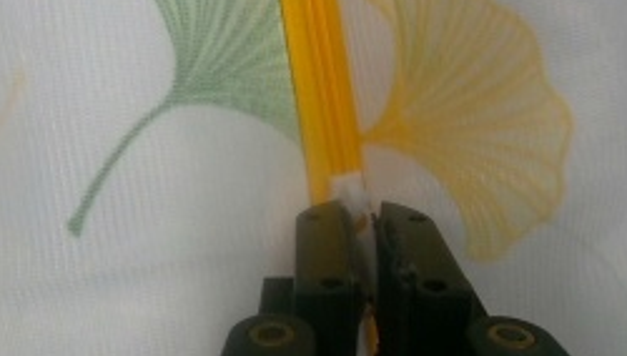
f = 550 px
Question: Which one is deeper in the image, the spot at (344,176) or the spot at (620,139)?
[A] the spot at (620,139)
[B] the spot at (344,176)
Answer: A

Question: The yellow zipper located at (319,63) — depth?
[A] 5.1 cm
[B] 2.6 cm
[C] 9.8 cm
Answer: C

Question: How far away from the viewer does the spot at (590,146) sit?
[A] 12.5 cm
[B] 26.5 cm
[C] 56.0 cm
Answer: A

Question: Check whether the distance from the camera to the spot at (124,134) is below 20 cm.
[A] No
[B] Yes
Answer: B

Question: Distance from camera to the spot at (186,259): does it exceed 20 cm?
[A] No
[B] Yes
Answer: A

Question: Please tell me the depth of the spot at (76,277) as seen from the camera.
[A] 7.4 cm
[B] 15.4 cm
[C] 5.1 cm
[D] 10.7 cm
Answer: D

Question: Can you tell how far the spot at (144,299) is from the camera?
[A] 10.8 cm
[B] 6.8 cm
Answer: A

